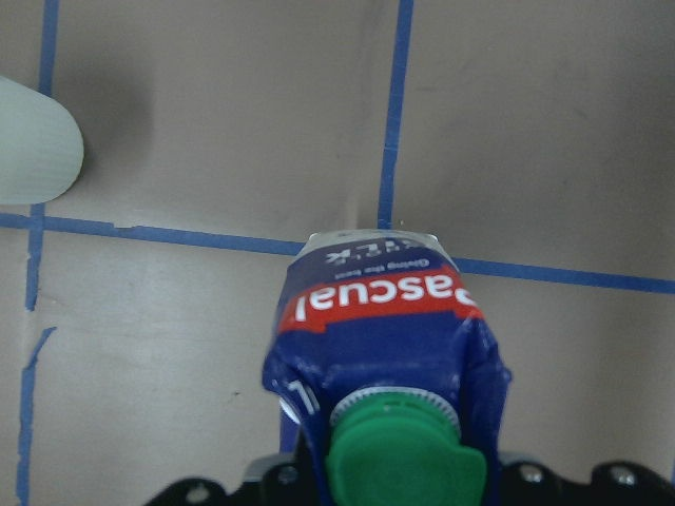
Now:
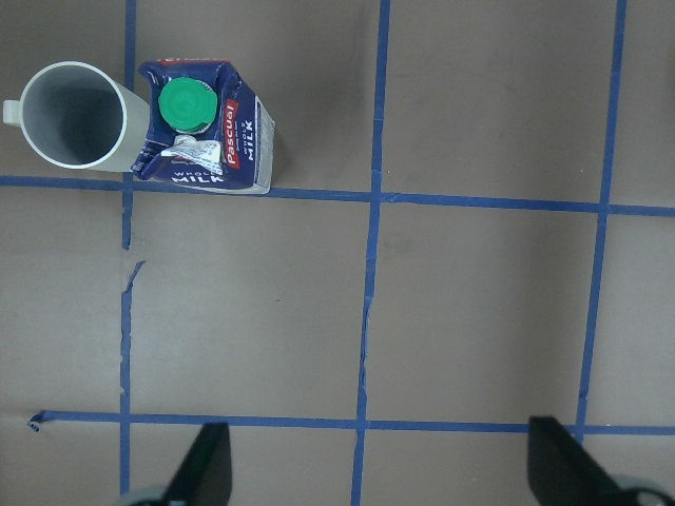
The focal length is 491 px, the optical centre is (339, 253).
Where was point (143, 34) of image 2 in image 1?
[71, 16]
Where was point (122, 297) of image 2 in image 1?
[23, 375]
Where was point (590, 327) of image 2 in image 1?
out of view
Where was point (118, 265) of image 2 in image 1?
[19, 331]
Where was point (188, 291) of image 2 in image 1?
[112, 373]
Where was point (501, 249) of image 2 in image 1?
[558, 340]
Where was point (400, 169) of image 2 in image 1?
[418, 219]
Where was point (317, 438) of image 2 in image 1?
out of view
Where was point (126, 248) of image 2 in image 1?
[30, 308]
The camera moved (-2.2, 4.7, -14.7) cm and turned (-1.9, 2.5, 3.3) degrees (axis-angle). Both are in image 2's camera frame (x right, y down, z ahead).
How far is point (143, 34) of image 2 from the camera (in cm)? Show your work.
Match in image 1: (71, 16)
Lens distortion: small
Corrected for the turn = (71, 16) rotated by (1.9, -2.5, -3.3) degrees = (23, 6)
Parallax in x = 23 - 143 = -120 px
Pixels from centre = 23 - 339 = -316 px
Depth = (focal length × move right - pixels from centre × move ahead) / parallax = (491 × (-2.2) - (-316) × (-14.7)) / (-120) = (-1080.2 - 4645.2) / (-120) = -5725.4 / (-120) = 47.7 cm
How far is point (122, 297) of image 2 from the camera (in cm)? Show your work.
Match in image 1: (23, 375)
Lens distortion: small
Corrected for the turn = (23, 375) rotated by (1.9, -2.5, -3.3) degrees = (2, 380)
Parallax in x = 2 - 122 = -120 px
Pixels from centre = 2 - 339 = -337 px
Depth = (focal length × move right - pixels from centre × move ahead) / parallax = (491 × (-2.2) - (-337) × (-14.7)) / (-120) = (-1080.2 - 4953.9) / (-120) = -6034.1 / (-120) = 50.3 cm
